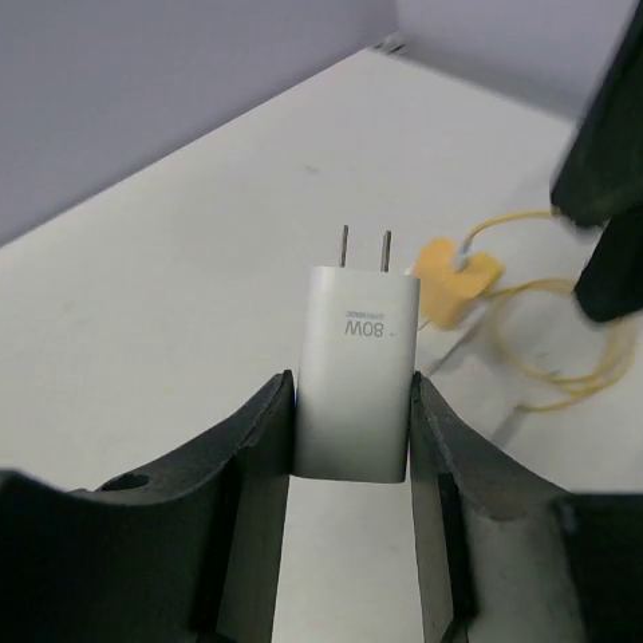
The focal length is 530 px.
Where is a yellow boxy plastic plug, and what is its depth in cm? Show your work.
Location: (450, 288)
Edges: (421, 253), (473, 299)
Apparent size = √((473 − 421)² + (299 − 253)²) = 69 px
True size ≈ 4.2 cm
Depth = focal length × true size / apparent size = 530 × 4.2 / 69 = 32.3 cm
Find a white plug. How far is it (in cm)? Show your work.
Location: (358, 351)
Edges: (347, 479), (364, 271)
Apparent size = √((364 − 347)² + (479 − 271)²) = 209 px
True size ≈ 5.3 cm
Depth = focal length × true size / apparent size = 530 × 5.3 / 209 = 13.4 cm
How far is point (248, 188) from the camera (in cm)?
57.5
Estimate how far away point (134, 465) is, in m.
0.380
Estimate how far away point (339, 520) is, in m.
0.340
